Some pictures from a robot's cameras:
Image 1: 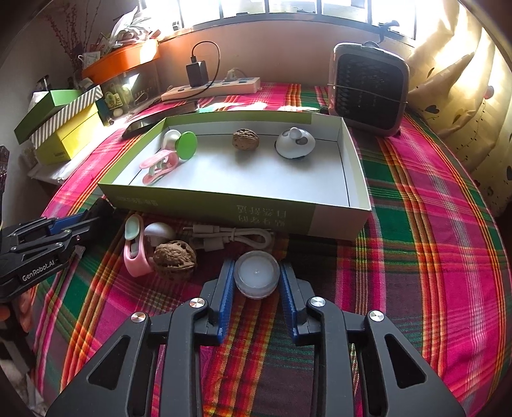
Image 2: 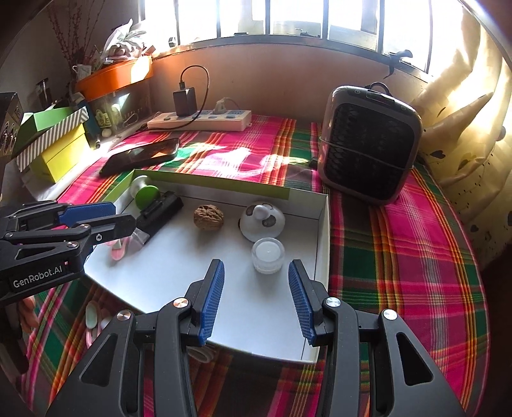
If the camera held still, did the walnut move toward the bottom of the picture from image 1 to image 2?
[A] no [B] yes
B
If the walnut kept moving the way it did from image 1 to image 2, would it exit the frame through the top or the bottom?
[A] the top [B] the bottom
B
